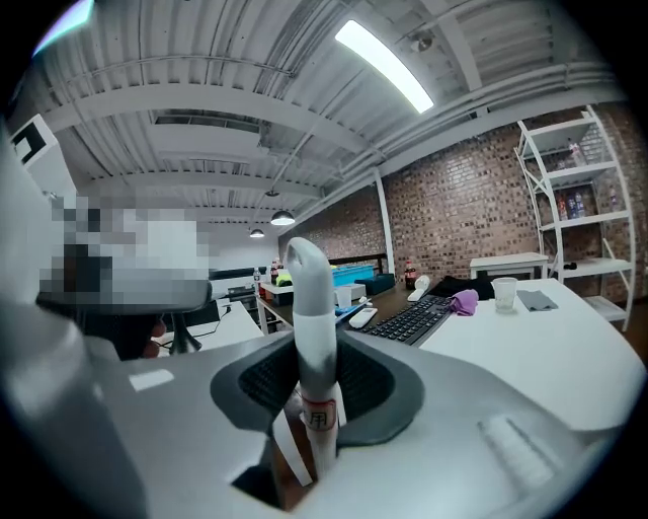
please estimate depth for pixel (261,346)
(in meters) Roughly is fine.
0.08 m

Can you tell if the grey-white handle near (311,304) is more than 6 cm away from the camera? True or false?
True

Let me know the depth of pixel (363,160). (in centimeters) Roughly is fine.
240 cm

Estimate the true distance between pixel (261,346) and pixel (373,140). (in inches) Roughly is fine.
126 in

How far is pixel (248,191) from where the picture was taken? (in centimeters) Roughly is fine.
351 cm

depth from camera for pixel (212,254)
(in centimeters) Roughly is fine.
398 cm

